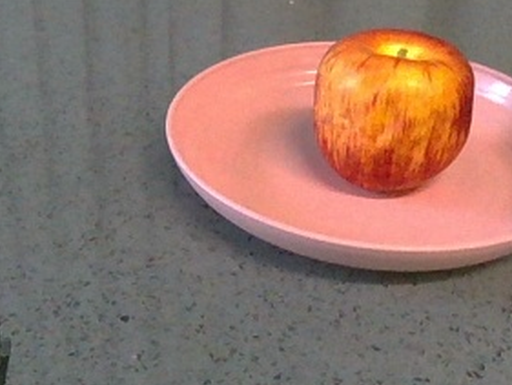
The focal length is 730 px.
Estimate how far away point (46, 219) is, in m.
0.320
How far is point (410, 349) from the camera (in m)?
0.252
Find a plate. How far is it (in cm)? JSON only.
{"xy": [239, 130], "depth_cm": 37.2}
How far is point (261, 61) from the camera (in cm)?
40.7
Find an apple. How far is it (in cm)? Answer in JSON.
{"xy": [394, 88], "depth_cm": 29.1}
